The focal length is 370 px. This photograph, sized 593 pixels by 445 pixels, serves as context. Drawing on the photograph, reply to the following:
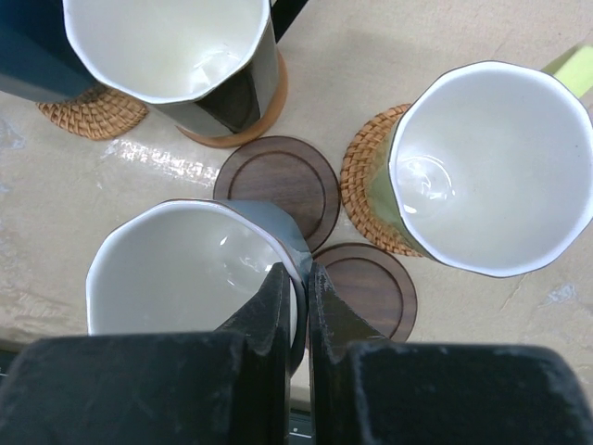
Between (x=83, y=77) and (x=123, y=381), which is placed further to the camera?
(x=83, y=77)

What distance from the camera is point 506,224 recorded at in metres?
0.165

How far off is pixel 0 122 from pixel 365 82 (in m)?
0.271

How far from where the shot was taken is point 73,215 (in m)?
0.269

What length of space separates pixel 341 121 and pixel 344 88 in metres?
0.024

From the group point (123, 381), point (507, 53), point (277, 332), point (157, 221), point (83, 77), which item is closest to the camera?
point (123, 381)

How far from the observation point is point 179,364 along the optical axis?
1.27 inches

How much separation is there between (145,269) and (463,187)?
18.3 centimetres

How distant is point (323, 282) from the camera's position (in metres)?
0.119

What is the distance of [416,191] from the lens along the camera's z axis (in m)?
0.254

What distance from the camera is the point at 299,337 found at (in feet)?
0.365

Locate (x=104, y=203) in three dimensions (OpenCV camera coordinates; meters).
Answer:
(-0.148, -0.018, 0.268)

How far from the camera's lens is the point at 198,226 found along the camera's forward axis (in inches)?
6.03

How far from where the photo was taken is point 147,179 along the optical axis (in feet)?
0.874

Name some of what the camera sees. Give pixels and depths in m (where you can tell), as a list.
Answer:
- woven coaster [362,180]
- light blue cup [176,278]: 0.160 m
- dark coasters [279,181]: 0.257 m

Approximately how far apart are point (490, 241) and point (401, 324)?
0.376ft

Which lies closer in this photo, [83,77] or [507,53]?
[83,77]

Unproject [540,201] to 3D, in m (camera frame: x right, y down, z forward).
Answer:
(0.102, -0.011, 0.155)
